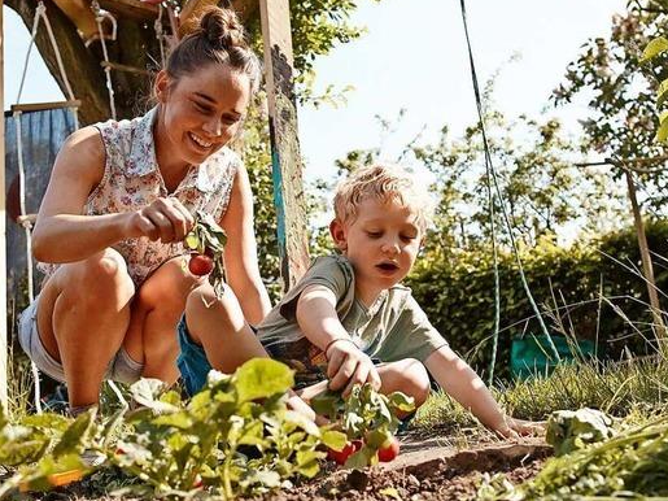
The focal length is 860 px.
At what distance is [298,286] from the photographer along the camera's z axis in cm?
209

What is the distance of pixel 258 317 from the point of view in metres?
2.46

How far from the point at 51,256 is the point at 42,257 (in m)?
0.04

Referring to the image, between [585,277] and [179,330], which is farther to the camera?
[585,277]

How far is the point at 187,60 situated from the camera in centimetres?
230

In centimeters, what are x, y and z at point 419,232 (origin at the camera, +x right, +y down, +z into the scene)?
(22, -5, 222)

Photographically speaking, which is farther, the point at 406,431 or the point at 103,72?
the point at 103,72

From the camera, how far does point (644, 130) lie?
7133 mm

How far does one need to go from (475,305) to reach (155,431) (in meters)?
6.04

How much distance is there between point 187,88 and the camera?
7.33 ft

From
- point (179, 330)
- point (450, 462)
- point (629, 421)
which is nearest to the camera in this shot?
point (450, 462)

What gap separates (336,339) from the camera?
1.70m

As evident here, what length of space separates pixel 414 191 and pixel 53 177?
3.04 ft

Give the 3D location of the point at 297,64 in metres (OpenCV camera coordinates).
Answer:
(-0.35, -1.80, 8.29)

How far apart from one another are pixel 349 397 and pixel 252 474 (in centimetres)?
30

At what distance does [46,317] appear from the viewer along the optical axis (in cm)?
243

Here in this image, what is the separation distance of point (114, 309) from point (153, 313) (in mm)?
126

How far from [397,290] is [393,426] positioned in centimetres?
116

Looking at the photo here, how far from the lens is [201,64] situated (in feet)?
7.39

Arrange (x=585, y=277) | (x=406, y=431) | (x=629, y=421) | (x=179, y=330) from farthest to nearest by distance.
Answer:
(x=585, y=277)
(x=406, y=431)
(x=179, y=330)
(x=629, y=421)

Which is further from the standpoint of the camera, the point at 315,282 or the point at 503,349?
the point at 503,349

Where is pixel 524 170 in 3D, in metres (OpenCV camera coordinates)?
(2.57, -1.08, 11.71)

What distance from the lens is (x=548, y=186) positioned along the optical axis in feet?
38.1
